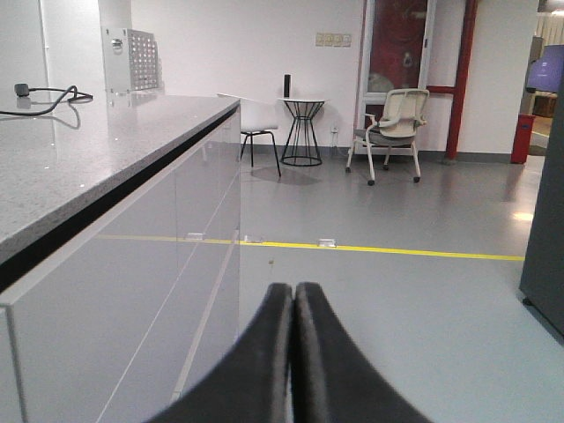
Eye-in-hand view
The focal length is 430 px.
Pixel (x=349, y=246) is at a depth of 271 cm.
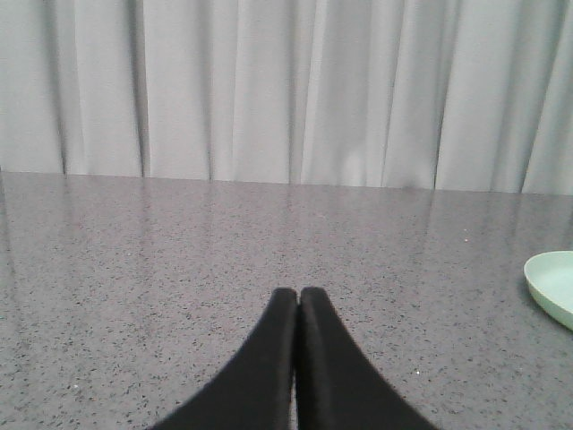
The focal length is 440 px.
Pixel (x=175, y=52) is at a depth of 69 cm.
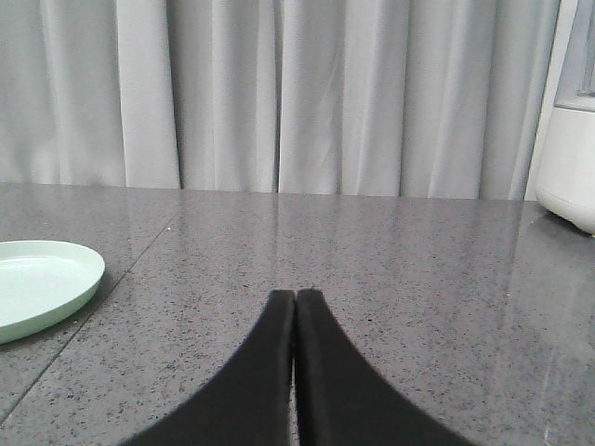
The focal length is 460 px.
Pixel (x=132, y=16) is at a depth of 71 cm.
